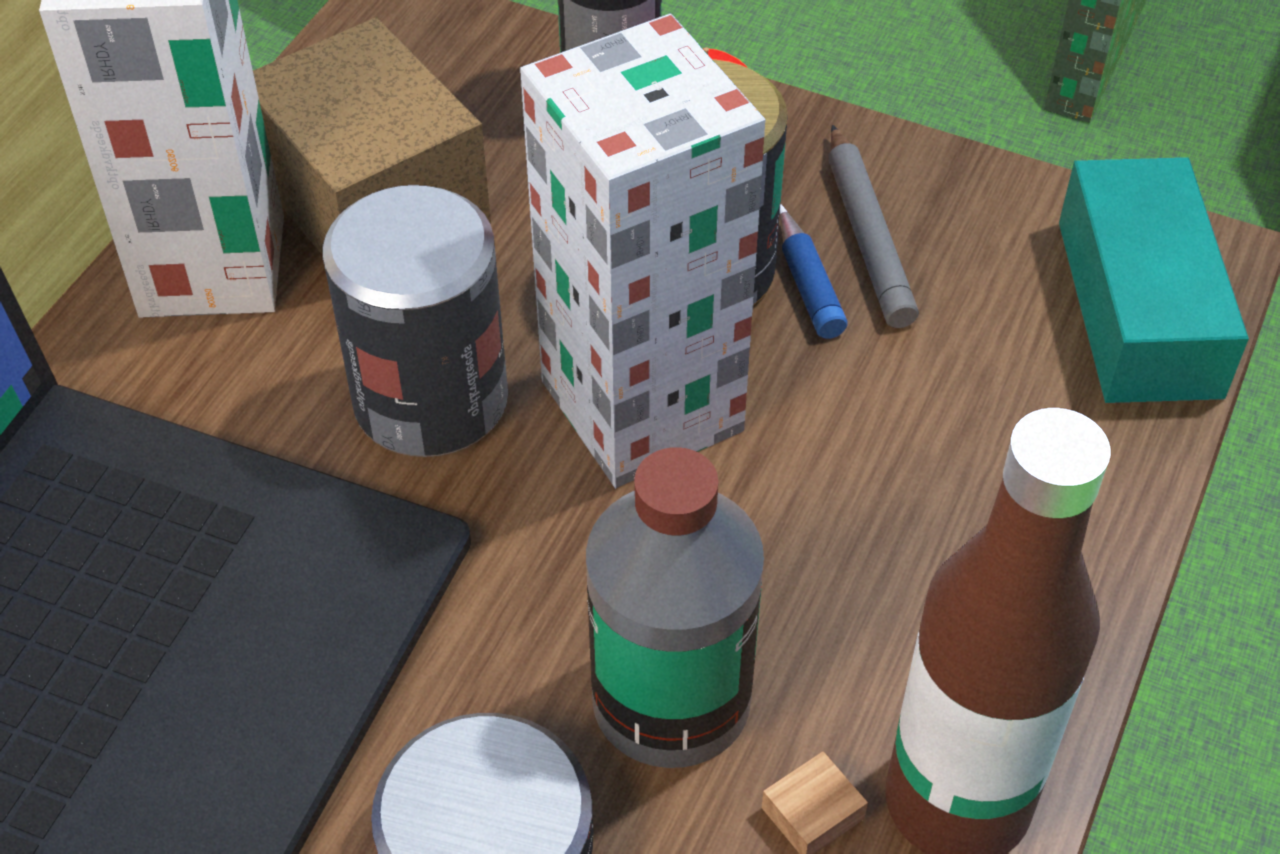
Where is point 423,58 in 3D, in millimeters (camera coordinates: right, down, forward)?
(-122, -208, 1027)

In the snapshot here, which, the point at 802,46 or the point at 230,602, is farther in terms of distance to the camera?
the point at 802,46

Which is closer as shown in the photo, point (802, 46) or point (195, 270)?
point (195, 270)

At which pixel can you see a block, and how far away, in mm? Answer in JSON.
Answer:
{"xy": [1151, 281], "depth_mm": 856}

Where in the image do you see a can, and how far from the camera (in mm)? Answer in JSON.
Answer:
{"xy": [418, 318], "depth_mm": 770}

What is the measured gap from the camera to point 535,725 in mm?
723

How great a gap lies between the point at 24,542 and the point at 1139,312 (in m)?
0.516

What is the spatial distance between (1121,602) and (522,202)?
0.370 m

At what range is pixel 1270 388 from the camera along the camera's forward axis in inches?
82.74

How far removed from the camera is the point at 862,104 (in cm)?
240.9

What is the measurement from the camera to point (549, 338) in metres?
0.837

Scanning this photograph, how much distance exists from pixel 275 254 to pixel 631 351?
23.9cm

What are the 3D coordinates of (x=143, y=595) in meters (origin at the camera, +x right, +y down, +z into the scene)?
(-0.215, 0.073, 0.787)

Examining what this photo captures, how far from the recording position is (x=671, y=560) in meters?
0.657

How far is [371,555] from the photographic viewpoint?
800 mm

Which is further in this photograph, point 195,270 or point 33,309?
point 33,309

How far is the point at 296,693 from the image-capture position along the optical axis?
756mm

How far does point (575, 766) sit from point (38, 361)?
33.2cm

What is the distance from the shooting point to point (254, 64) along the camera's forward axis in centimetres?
246.3
